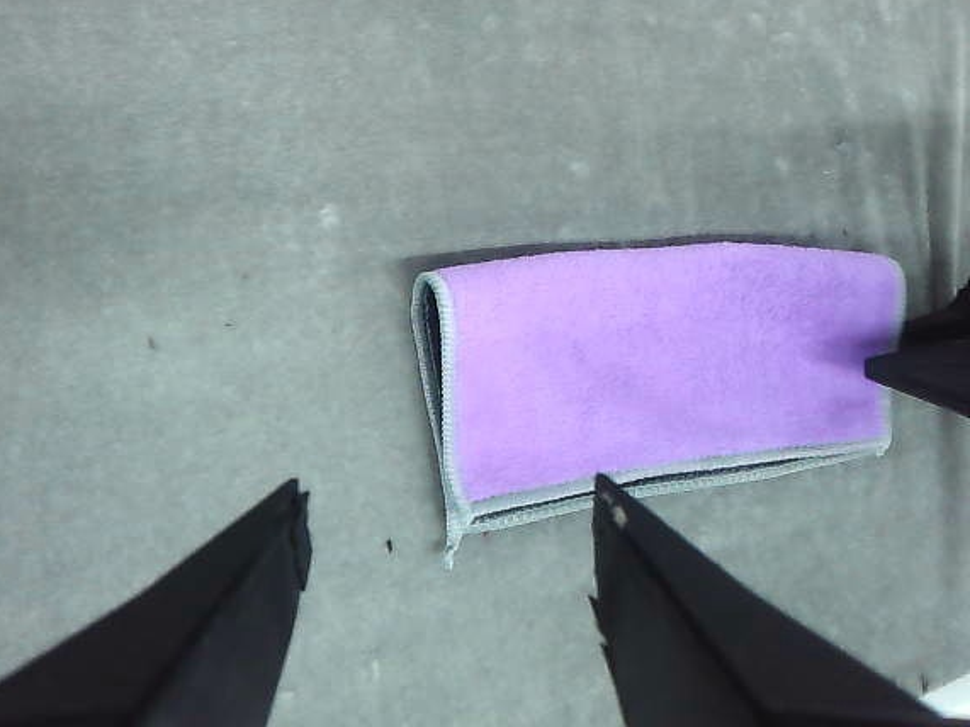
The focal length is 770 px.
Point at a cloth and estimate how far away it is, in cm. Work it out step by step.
Pixel: (666, 369)
Opposite edges: (650, 249), (686, 487)
Apparent size = √((686 − 650)² + (487 − 249)²) = 241 px
Physical size ≈ 11.6 cm
Distance = focal length × physical size ÷ apparent size = 770 × 11.6 ÷ 241 = 37.1 cm
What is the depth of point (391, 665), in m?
0.317
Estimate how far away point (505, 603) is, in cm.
33.8
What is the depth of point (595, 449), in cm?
34.7
